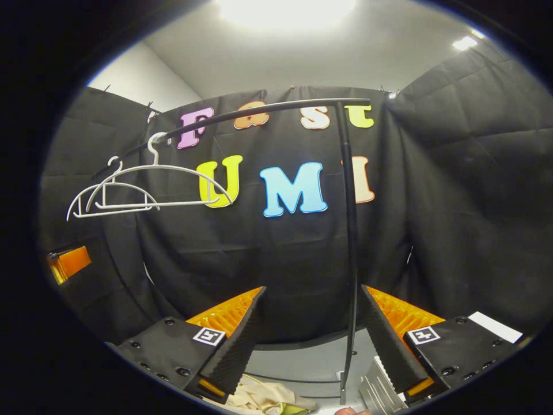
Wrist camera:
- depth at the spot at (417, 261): 78.4cm
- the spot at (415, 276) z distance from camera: 79.7cm
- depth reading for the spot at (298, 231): 96.6cm
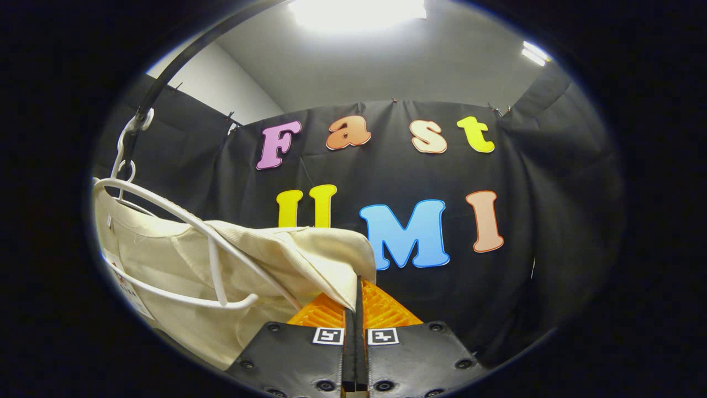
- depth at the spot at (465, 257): 57.1cm
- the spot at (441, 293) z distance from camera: 55.2cm
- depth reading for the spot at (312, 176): 77.0cm
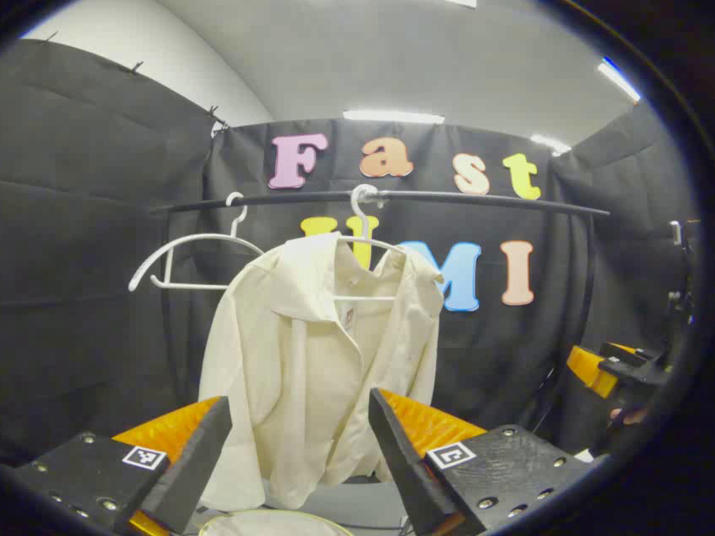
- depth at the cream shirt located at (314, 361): 34.4cm
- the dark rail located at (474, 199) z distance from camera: 41.0cm
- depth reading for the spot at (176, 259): 94.9cm
